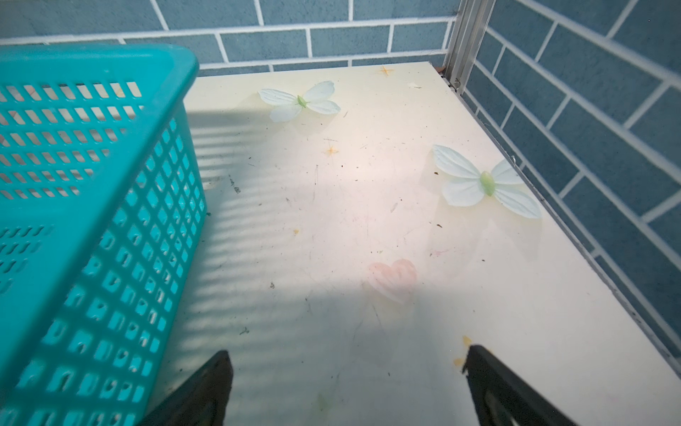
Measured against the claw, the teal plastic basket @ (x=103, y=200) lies left.
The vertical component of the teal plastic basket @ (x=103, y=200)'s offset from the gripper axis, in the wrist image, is 0.06 m up.
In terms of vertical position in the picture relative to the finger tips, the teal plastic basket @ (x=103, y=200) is further up.
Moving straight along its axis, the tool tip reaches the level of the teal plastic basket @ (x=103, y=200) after 0.01 m.
